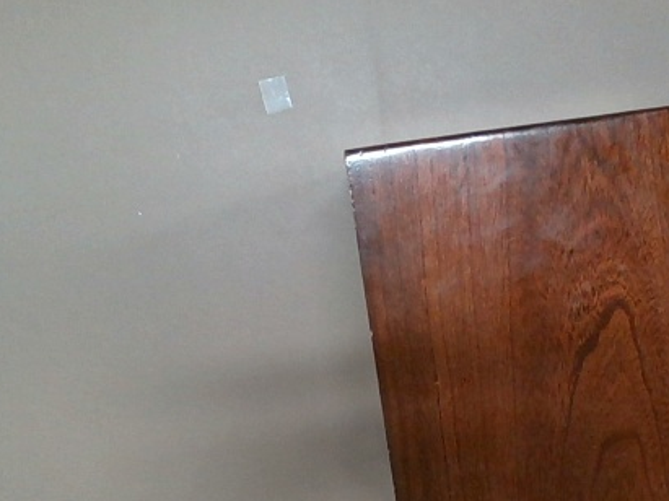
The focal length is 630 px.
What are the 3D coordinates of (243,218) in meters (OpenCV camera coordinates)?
(-0.083, -0.028, 0.597)

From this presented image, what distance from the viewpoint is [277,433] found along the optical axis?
609 millimetres

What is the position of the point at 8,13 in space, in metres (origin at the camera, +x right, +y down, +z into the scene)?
(-0.282, -0.204, 0.593)

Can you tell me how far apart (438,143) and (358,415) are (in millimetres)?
319

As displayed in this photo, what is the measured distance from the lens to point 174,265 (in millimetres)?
603

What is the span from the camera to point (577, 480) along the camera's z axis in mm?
392

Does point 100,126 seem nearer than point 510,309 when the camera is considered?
No

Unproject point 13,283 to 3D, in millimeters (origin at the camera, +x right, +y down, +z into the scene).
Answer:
(-298, 33, 610)

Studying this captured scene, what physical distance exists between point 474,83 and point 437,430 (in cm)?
33.0

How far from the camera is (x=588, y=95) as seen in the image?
1.889 ft

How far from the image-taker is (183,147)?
1.951 feet

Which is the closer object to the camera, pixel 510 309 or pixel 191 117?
pixel 510 309

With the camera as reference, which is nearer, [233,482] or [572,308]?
[572,308]

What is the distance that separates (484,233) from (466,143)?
0.179 feet

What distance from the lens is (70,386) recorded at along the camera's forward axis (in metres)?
0.615

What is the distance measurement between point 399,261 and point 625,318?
0.486 feet

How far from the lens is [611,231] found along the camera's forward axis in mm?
380

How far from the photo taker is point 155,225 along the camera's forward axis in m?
0.601

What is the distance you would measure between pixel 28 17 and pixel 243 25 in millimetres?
187

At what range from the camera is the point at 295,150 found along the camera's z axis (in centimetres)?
59.1

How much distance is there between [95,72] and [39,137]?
0.078 metres
